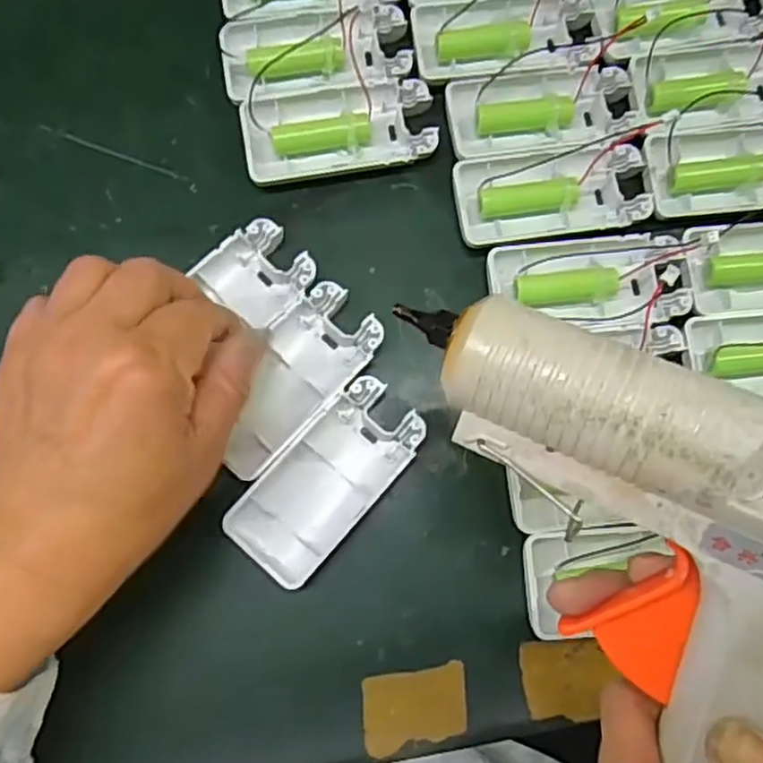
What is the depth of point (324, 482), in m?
0.317
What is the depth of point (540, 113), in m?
0.354
